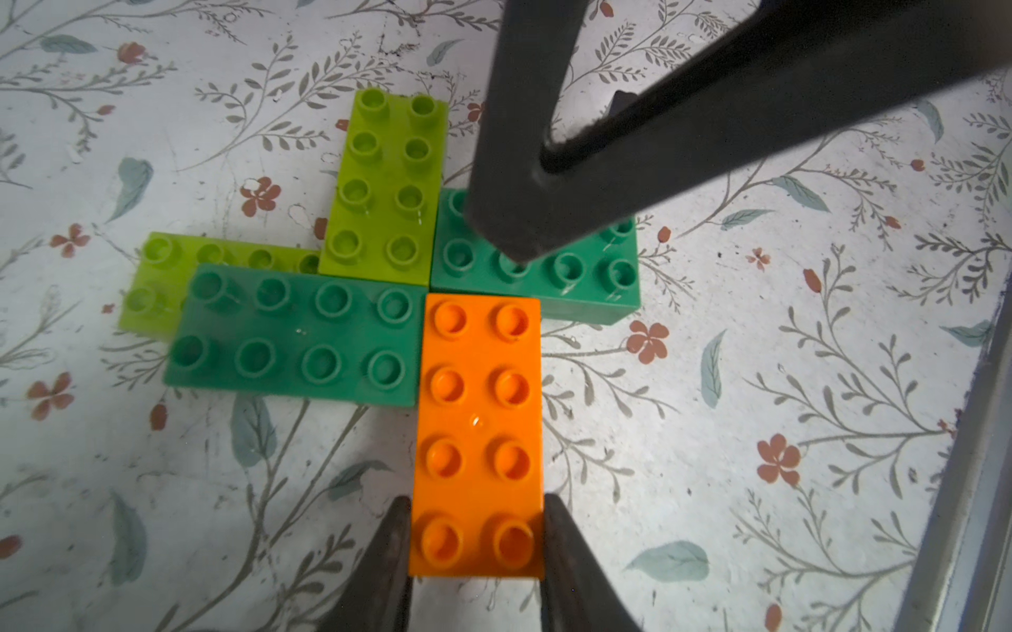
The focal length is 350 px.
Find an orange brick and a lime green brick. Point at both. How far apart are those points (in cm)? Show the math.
Orange brick: pixel (479, 481), depth ≈ 8.4 cm
Lime green brick: pixel (381, 227), depth ≈ 9.9 cm
Difference across the image ≈ 6.6 cm
Depth difference = 9.9 - 8.4 = 1.5 cm
Straight-line distance = sqrt(difference across the image^2 + depth difference^2) = sqrt(6.6^2 + 1.5^2) = 6.8 cm
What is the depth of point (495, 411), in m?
0.09
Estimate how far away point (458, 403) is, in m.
0.09
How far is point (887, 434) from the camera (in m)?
0.14
